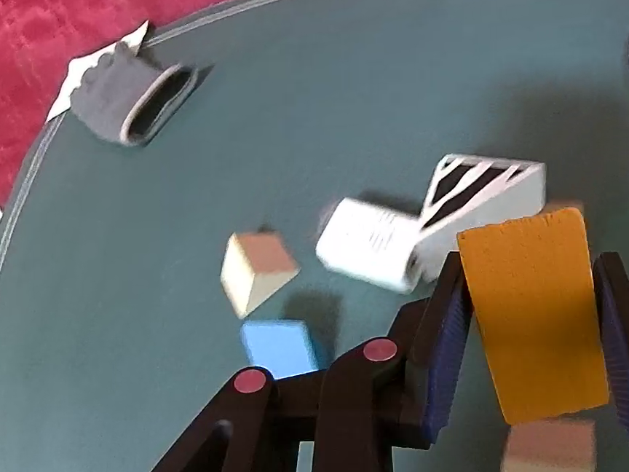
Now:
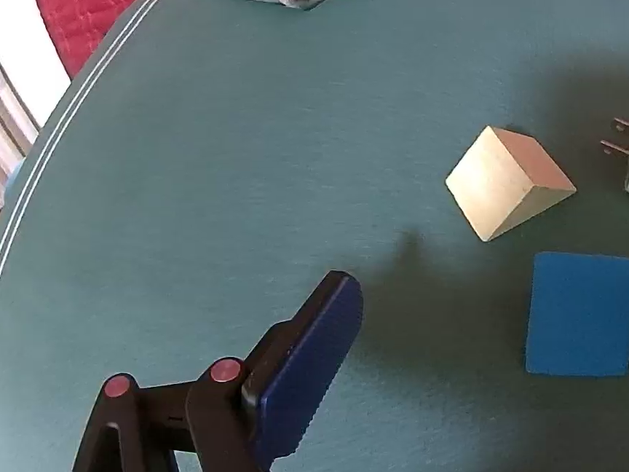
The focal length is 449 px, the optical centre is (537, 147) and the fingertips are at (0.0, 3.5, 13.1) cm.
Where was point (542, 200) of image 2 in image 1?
[270, 284]
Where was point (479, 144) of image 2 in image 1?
[229, 249]
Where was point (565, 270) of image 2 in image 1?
[256, 338]
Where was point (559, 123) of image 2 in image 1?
[297, 216]
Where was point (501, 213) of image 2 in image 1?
[244, 298]
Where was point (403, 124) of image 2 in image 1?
[200, 236]
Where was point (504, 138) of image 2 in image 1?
[243, 241]
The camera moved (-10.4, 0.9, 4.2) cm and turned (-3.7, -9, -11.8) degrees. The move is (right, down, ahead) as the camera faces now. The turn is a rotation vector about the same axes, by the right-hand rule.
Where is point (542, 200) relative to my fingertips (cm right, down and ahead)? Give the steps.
Match in image 1: (270, 284)
Lens distortion: too large to triangulate
Depth ≈ 15.0 cm
Right of the camera = (x − centre x) × depth ÷ focal length = (542 − 537) × 15.0 ÷ 449 = 0.2 cm
Down from the camera = (y − centre y) × depth ÷ focal length = (200 − 147) × 15.0 ÷ 449 = 1.8 cm
From the fingertips = (right, down, depth) − fingertips = (0.2, 1.8, 15.0) − (0.0, 3.5, 13.1) = (0.2, -1.7, 1.9) cm
Between the fingers? no
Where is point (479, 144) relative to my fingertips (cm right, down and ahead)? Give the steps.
Match in image 1: (229, 249)
Lens distortion: too large to triangulate
Depth ≈ 15.6 cm
Right of the camera = (x − centre x) × depth ÷ focal length = (479 − 537) × 15.6 ÷ 449 = -2.0 cm
Down from the camera = (y − centre y) × depth ÷ focal length = (144 − 147) × 15.6 ÷ 449 = -0.1 cm
From the fingertips = (right, down, depth) − fingertips = (-2.0, -0.1, 15.6) − (0.0, 3.5, 13.1) = (-2.0, -3.6, 2.5) cm
Between the fingers? no
